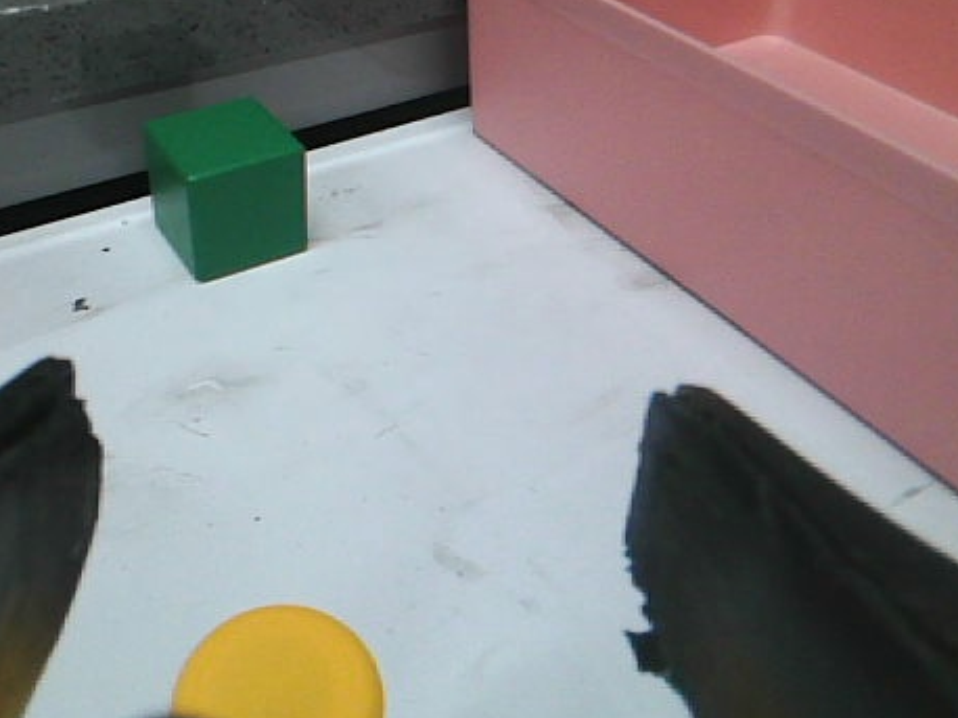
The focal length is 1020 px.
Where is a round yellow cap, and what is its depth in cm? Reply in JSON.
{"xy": [283, 679], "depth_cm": 18.6}
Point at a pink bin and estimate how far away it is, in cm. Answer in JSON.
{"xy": [808, 181], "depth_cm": 32.6}
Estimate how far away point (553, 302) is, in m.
0.394
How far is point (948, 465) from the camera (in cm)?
31.6
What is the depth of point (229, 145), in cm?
39.3
